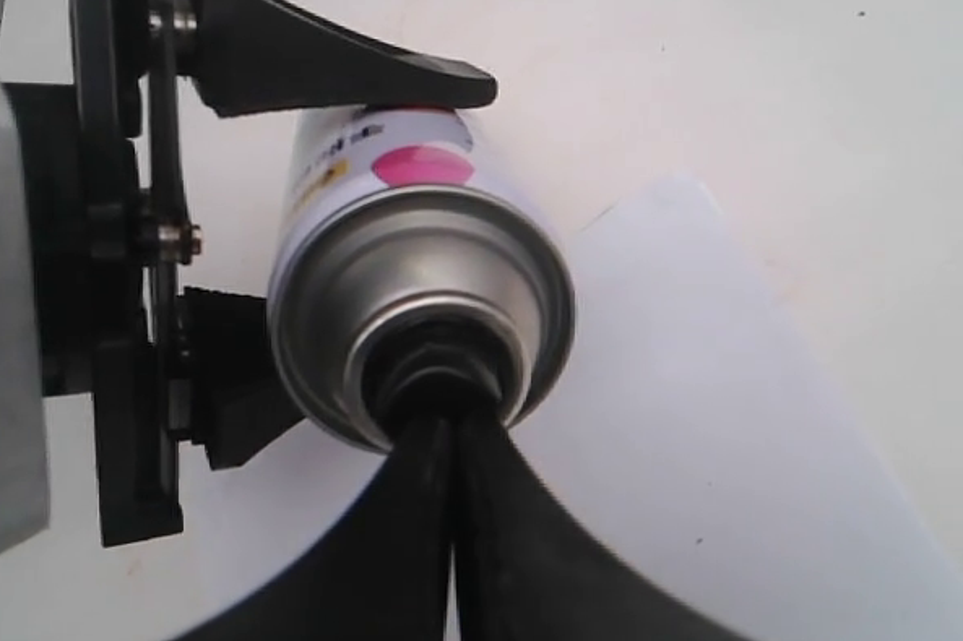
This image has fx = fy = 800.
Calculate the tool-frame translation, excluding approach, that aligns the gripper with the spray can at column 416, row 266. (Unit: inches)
left by 0.2 in; up by 1.2 in
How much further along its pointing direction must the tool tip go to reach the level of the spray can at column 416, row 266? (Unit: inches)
~1.1 in
